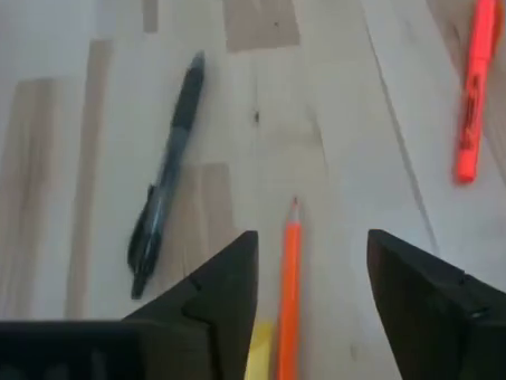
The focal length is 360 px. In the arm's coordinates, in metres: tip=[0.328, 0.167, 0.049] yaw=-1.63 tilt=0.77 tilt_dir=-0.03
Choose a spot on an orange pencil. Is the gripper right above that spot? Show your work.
Orange pencil: pixel (288, 279)
Spot straight below the gripper: (304, 276)
Error right in the picture ≈ -0.007 m
Error up in the picture ≈ -0.001 m
Picture right, in the arm's axes = (cos(yaw), sin(yaw)) = (cos(-1.63), sin(-1.63)) = (-0.059, -0.998)
Picture up, in the arm's axes = (-sin(yaw), cos(yaw)) = (0.998, -0.059)
Move = error right · picture right + error up · picture up = -0.007 · (-0.059, -0.998) + (-0.001) · (0.998, -0.059) = (-0.001, 0.007) m
New position = tip + move = (0.328, 0.167) + (-0.001, 0.007) = (0.327, 0.174) m
Length of the move = √((-0.001)² + 0.007²) = 0.007 m
Lined up (within 0.02 m)? 0.007 < 0.02, so yes
